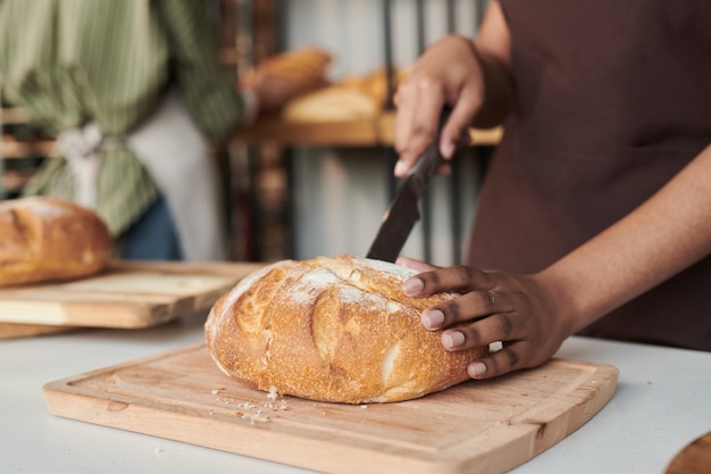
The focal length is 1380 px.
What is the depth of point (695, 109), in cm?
136.3
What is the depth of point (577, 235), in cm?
143.1
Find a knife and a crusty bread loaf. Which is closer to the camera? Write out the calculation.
Knife: at (407, 202), depth ≈ 126.4 cm
Crusty bread loaf: at (333, 333), depth ≈ 107.3 cm
Comparison: 107.3 < 126.4
Closer: crusty bread loaf
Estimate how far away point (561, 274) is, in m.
1.150
